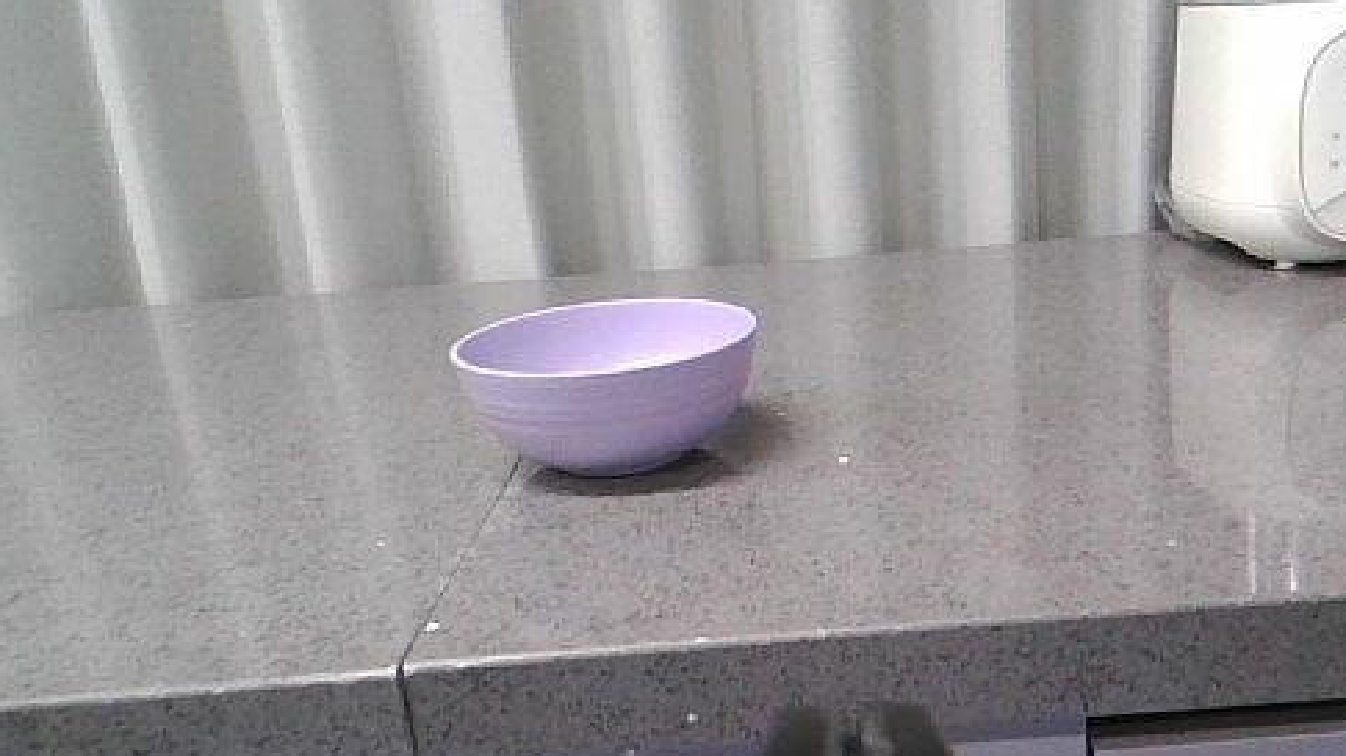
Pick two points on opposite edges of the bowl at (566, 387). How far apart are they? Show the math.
True span ≈ 11.9 cm
Edges: (463, 387), (743, 387)
Span in the image = 743 - 463 = 280 px
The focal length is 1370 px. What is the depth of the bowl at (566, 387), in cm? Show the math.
Depth = focal length × true span / span in the image = 1370 × 11.9 / 280 = 58.2 cm
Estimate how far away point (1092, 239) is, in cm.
106.4
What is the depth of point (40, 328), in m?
0.998
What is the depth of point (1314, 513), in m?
0.522
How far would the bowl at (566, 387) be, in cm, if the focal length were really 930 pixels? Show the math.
Depth = focal length × true span / span in the image = 930 × 11.9 / 280 = 39.5 cm
